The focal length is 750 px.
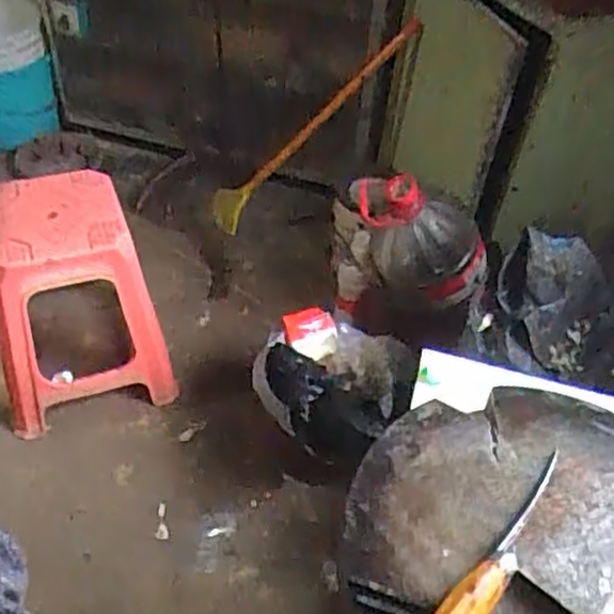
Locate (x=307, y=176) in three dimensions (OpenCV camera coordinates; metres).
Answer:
(0.000, -0.401, 2.318)

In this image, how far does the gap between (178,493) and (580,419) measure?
3.369 feet

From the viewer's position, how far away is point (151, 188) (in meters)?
2.322

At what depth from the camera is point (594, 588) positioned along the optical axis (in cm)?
59.6

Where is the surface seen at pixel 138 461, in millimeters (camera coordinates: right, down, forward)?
(-361, 331, 1599)

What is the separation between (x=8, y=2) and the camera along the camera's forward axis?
2390 mm

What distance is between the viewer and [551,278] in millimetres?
1264

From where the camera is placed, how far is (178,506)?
1.547 metres

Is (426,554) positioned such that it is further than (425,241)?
No

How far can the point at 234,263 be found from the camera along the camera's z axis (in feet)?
6.531

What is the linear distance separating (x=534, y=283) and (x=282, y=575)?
0.742 m

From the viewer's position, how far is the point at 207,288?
2.007m

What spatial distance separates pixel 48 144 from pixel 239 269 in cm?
103.0

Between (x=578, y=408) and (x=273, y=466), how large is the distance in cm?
97.4

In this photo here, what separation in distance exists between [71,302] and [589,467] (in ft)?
4.749

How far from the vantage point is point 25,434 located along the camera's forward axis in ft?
5.294

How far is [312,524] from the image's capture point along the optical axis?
1526 mm

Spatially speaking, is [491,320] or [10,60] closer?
[491,320]

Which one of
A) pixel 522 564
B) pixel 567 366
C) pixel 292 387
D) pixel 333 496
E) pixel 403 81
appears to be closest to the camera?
pixel 522 564

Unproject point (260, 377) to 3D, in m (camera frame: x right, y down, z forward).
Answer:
(-0.093, 0.140, 1.484)

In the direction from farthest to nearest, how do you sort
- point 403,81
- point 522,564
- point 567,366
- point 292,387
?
point 403,81 → point 292,387 → point 567,366 → point 522,564

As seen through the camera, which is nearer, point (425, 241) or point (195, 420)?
point (425, 241)

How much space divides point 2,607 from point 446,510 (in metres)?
0.425
